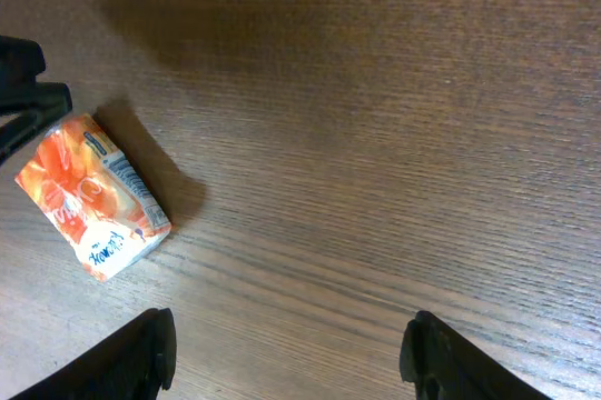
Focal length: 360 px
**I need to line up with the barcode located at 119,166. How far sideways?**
8 centimetres to the left

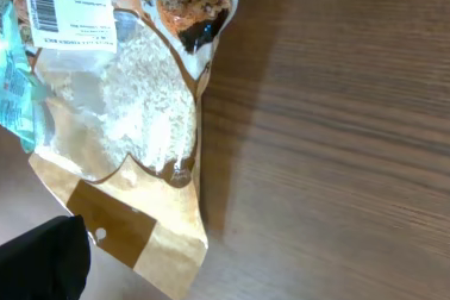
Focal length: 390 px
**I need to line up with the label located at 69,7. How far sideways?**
11 centimetres to the left

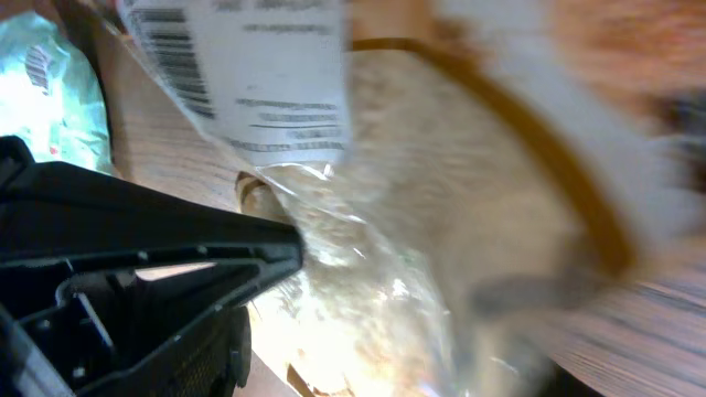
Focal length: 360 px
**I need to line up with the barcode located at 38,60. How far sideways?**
17 centimetres to the left

